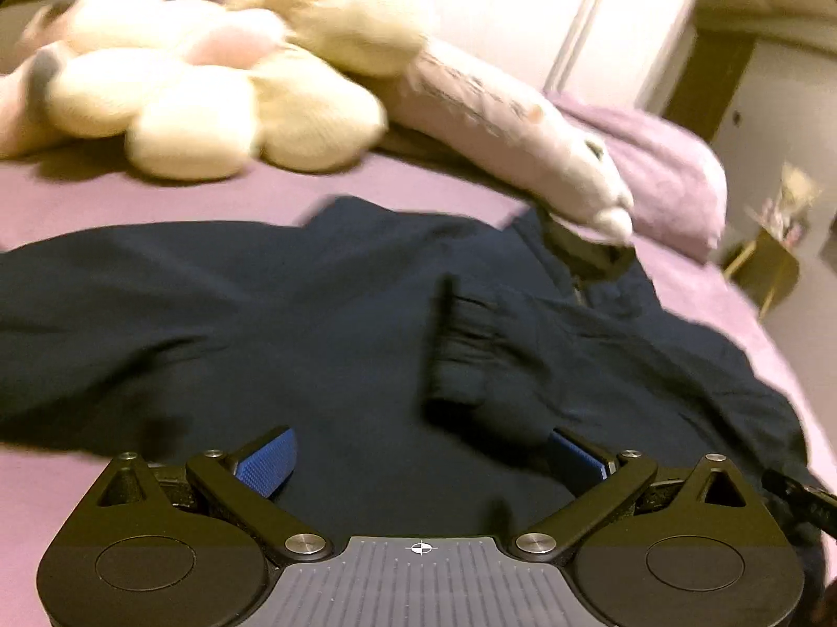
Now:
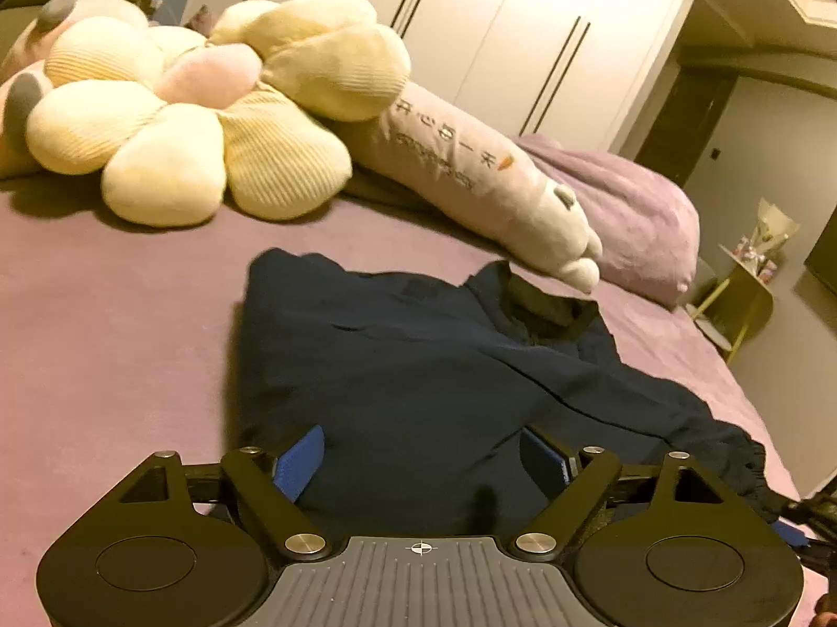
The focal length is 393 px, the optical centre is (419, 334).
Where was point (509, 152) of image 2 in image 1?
[537, 104]
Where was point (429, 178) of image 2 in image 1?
[460, 129]
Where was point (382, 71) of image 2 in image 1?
[406, 25]
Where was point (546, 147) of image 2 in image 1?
[571, 103]
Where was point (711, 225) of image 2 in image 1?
[736, 188]
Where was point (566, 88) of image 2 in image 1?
[585, 50]
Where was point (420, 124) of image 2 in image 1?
[447, 77]
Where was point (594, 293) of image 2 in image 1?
[629, 241]
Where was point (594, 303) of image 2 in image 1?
[632, 248]
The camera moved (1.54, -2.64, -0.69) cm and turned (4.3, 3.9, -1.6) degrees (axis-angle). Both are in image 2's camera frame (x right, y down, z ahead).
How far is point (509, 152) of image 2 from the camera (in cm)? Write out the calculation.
In image 1: (537, 104)
Lens distortion: too large to triangulate
Depth: about 51.5 cm
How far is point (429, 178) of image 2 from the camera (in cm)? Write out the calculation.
In image 1: (460, 129)
Lens distortion: too large to triangulate
Depth: about 50.7 cm
